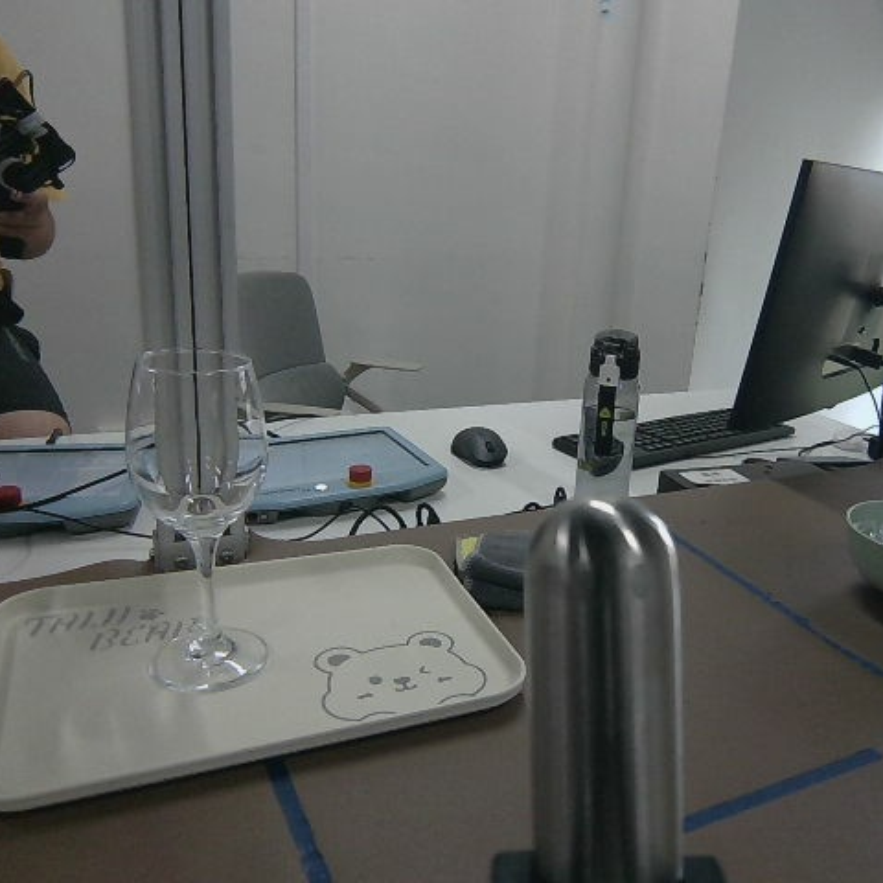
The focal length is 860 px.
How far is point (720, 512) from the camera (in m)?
0.861
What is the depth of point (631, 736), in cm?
10.9
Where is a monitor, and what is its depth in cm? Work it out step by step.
Position in the image: (843, 326)
Edge pixels: (824, 407), (866, 171)
Size in pixels = √((866 − 824)² + (407 − 171)²) = 240 px
Actual size ≈ 31.4 cm
Distance = focal length × actual size / size in pixels = 860 × 31.4 / 240 = 112.5 cm
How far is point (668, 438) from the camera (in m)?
1.397
